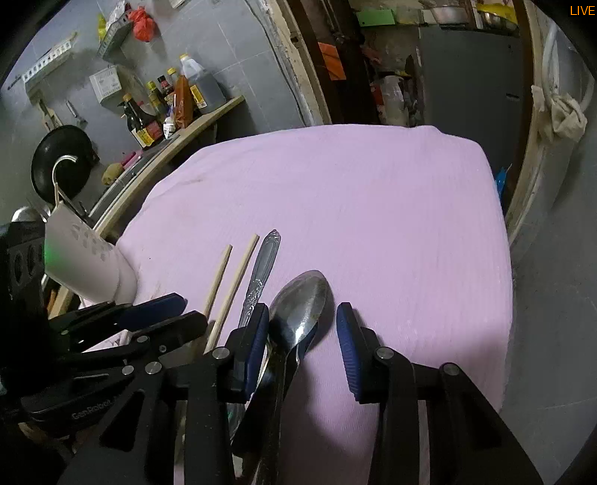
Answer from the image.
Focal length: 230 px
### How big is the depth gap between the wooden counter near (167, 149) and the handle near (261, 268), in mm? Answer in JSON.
{"estimate_mm": 359}

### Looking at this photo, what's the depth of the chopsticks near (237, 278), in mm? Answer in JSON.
{"estimate_mm": 164}

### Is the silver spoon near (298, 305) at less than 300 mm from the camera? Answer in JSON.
{"estimate": true}

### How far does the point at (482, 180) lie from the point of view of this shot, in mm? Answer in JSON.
{"estimate_mm": 142}

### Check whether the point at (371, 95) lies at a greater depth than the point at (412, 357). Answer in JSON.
{"estimate": true}

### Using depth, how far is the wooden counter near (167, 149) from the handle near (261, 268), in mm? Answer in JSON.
{"estimate_mm": 581}

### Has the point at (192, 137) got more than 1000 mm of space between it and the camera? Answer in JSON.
{"estimate": false}

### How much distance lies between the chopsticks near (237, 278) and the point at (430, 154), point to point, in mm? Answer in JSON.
{"estimate_mm": 200}

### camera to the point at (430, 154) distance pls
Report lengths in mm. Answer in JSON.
{"estimate_mm": 174}

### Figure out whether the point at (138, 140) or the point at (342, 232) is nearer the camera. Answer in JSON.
{"estimate": "point at (342, 232)"}

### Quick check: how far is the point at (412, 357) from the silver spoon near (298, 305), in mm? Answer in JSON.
{"estimate_mm": 67}

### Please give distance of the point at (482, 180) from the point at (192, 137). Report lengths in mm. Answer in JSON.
{"estimate_mm": 650}

